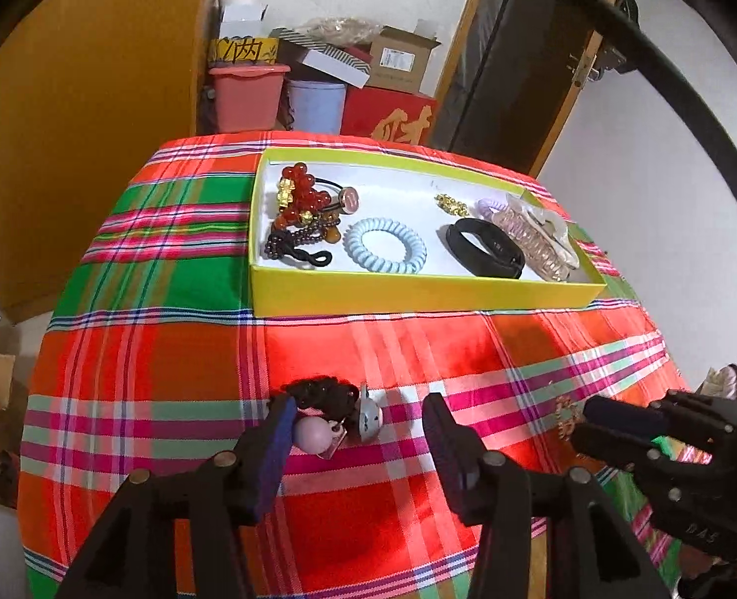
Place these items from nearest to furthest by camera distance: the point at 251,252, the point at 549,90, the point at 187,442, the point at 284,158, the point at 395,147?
the point at 187,442 → the point at 251,252 → the point at 284,158 → the point at 395,147 → the point at 549,90

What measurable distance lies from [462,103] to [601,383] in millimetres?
1830

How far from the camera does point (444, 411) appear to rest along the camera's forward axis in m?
0.101

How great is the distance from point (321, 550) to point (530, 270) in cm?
25.3

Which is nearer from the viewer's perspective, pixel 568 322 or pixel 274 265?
pixel 274 265

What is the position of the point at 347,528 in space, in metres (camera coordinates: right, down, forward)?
(-0.008, 0.088, 0.093)

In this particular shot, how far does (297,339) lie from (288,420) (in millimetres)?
50

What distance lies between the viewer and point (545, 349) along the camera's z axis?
0.596ft

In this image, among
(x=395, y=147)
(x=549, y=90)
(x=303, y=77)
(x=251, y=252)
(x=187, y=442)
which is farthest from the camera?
(x=549, y=90)

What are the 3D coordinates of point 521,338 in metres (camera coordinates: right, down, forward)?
(0.101, 0.024, 0.183)

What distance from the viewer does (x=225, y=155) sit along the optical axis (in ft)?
0.871

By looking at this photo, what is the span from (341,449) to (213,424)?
0.055 m

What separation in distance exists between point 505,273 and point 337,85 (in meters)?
0.870

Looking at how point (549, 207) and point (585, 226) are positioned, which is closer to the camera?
point (549, 207)

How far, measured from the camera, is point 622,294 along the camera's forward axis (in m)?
0.278

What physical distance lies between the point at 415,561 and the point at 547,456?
93mm

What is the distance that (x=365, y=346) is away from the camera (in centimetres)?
15.1

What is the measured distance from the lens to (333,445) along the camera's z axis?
0.110 metres

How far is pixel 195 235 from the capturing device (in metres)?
0.179

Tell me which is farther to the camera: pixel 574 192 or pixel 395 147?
pixel 574 192

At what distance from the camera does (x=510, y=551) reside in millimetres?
41

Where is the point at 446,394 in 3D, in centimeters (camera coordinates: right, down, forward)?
(3.9, 4.7, 14.3)

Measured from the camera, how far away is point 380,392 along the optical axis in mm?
136
